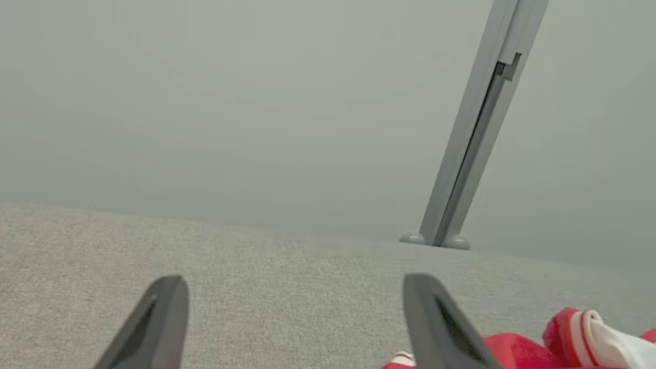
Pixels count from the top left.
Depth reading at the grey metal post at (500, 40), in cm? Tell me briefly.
Maybe 68.1 cm.
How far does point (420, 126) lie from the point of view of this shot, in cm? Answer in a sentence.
Point (420, 126) sits about 71.3 cm away.
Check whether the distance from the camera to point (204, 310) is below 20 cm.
No
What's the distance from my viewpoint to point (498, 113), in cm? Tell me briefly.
Roughly 72.8 cm from the viewpoint.
